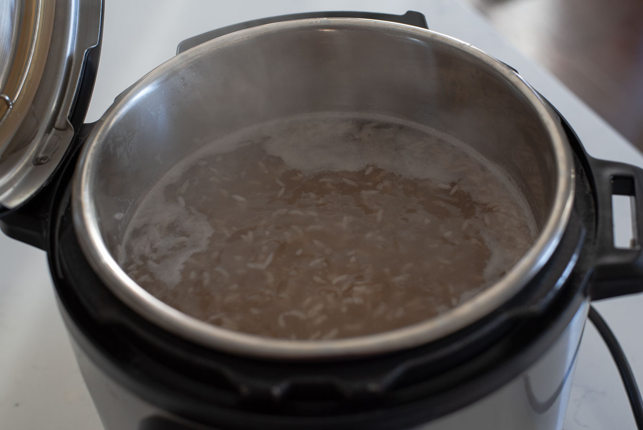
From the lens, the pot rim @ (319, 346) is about 35.5 cm away.
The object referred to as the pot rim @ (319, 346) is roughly 20.2 cm long.
